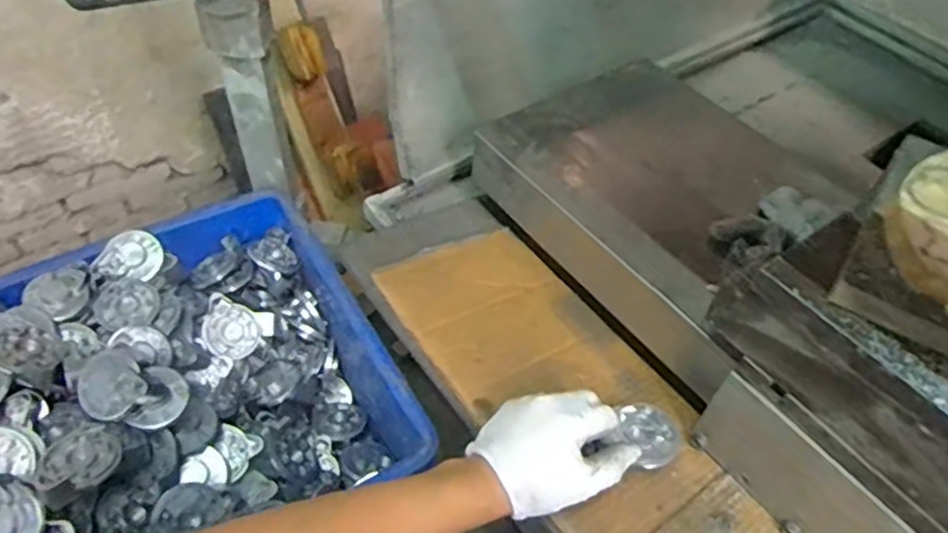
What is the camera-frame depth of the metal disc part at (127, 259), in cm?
76.7
